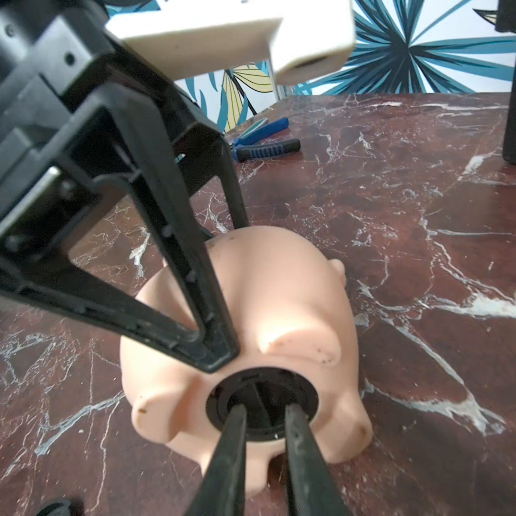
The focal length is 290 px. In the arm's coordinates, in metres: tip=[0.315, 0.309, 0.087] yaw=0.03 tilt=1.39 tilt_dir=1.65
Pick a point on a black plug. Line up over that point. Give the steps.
Black plug: pixel (262, 397)
Going straight down, the gripper lands at: (307, 497)
Gap right in the image ≈ -0.005 m
Gap up in the image ≈ 0.013 m
Image right, in the arm's axes = (cos(yaw), sin(yaw)) = (cos(0.03), sin(0.03)) = (1.000, 0.030)
Image up, in the arm's axes = (-sin(yaw), cos(yaw)) = (-0.030, 1.000)
Move = gap right × image right + gap up × image up = -0.005 × (1.000, 0.030) + 0.013 × (-0.030, 1.000) = (-0.005, 0.013) m
Target = tip + move = (0.315, 0.309) + (-0.005, 0.013) = (0.310, 0.322) m
Length of the move = √((-0.005)² + 0.013²) = 0.014 m
Lined up already (within 0.02 m)? 0.014 < 0.02, so yes
